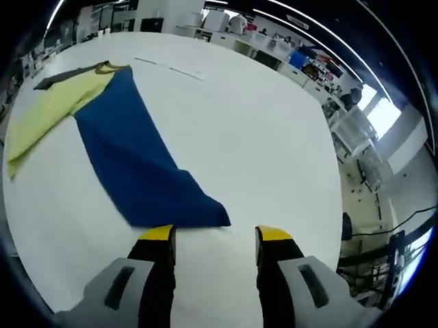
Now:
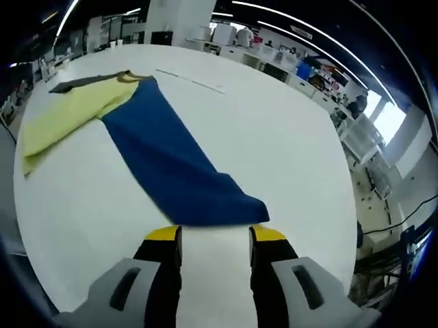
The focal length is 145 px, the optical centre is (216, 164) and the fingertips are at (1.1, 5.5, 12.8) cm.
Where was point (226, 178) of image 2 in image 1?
[185, 175]
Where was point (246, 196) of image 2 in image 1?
[205, 197]
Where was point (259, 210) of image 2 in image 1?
[218, 214]
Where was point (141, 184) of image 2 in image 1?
[104, 186]
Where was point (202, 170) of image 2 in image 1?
[162, 167]
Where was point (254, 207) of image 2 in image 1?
[213, 210]
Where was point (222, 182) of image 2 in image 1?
[183, 182]
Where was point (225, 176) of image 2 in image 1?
[184, 173]
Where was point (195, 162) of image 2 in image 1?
[156, 160]
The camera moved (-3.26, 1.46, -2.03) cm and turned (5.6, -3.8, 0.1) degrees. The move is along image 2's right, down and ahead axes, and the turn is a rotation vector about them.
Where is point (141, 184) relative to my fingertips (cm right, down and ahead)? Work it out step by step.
In image 1: (104, 186)
Lens distortion: too large to triangulate
Estimated depth ≈ 15.6 cm
Right of the camera ≈ -8.9 cm
Down from the camera ≈ 2.4 cm
Offset = (right, down, depth) − fingertips = (-8.9, 2.4, 15.6) − (1.1, 5.5, 12.8) = (-10.0, -3.1, 2.8) cm
Would closing now pinch that exact spot? no
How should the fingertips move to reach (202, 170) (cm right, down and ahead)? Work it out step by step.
In image 1: (162, 167)
Lens distortion: small
Without the rotation = (162, 167) rotated by (-5.6, 3.8, -0.1) degrees = (172, 181)
Shift in x = 172 − 202 = -30 px
Pixels from centre = 172 − 216 = -44 px
Depth = (focal length × move right − pixels from centre × move ahead) / shift = (145 × (-3.26) − (-44) × (-2.03)) / (-30) = (-472.7 − 89.32) / (-30) = -562.02 / (-30) = 18.7 cm
Right of the camera = (x − centre x) × depth / focal length = (202 − 216) × 18.7 / 145 = -1.8 cm
Down from the camera = (y − centre y) × depth / focal length = (170 − 164) × 18.7 / 145 = 0.8 cm
Offset = (right, down, depth) − fingertips = (-1.8, 0.8, 18.7) − (1.1, 5.5, 12.8) = (-2.9, -4.7, 5.9) cm
Would closing now pinch that exact spot? no
